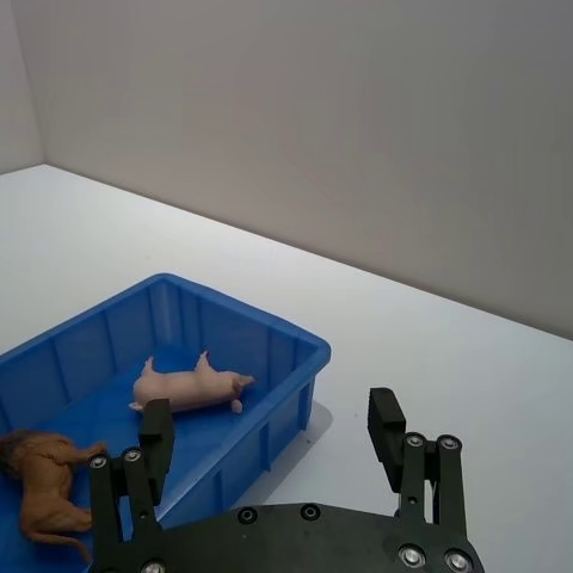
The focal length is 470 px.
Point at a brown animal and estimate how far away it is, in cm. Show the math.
Position in the image: (37, 458)
Edge pixels: (34, 539), (49, 434)
Size in pixels = √((49 - 34)² + (539 - 434)²) = 106 px
Actual size ≈ 6.4 cm
Depth = focal length × actual size / size in pixels = 470 × 6.4 / 106 = 28.4 cm
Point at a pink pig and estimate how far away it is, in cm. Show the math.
Position in the image: (204, 387)
Edge pixels: (136, 381), (252, 382)
Size in pixels = √((252 - 136)² + (382 - 381)²) = 116 px
Actual size ≈ 9.0 cm
Depth = focal length × actual size / size in pixels = 470 × 9.0 / 116 = 36.5 cm
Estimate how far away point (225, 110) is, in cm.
60.2
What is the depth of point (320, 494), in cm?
31.6
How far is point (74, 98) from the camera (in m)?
0.78
